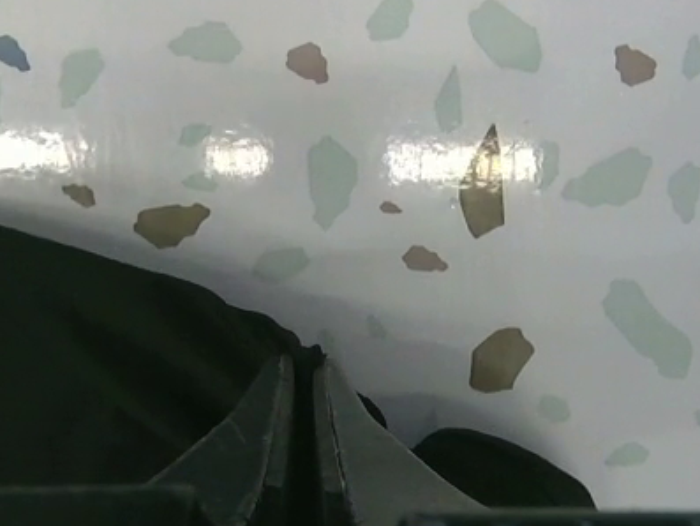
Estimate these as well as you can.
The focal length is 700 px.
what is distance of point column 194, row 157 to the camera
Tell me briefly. Close to 171 millimetres.
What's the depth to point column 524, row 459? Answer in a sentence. I'd say 183 millimetres.
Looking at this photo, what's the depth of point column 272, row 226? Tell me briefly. About 174 millimetres from the camera.
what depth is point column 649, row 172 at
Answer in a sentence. It's about 177 millimetres away.
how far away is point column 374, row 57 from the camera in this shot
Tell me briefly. Around 170 millimetres.
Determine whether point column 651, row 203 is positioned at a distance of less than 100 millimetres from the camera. no
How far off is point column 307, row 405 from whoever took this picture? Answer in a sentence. It's about 118 millimetres away.
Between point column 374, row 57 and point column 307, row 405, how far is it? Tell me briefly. Roughly 91 millimetres in a straight line.
